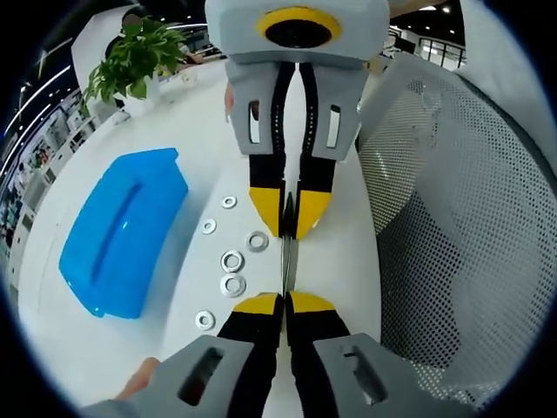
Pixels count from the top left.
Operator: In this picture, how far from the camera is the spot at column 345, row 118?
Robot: 3.6 inches.
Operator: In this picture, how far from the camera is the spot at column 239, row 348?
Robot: 2.0 inches.
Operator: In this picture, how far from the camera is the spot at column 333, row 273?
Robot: 5.1 inches.
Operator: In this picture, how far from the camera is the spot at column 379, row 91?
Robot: 8.2 inches.
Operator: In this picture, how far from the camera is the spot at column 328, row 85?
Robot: 3.2 inches.
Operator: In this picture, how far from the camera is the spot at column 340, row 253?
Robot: 5.5 inches.
